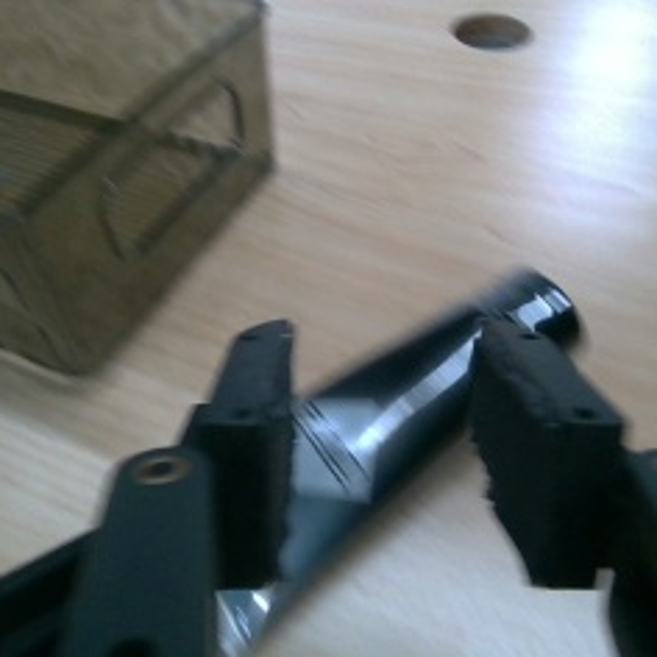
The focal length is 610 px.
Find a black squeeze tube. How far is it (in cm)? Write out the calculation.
Pixel: (380, 421)
Edge pixels: (318, 392), (402, 482)
Size in pixels = √((402 - 318)² + (482 - 392)²) = 123 px
Physical size ≈ 3.8 cm
Depth = focal length · physical size / size in pixels = 610 · 3.8 / 123 = 18.8 cm
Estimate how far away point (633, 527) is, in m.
0.07
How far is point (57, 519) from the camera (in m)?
0.19
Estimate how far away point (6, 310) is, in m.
0.20
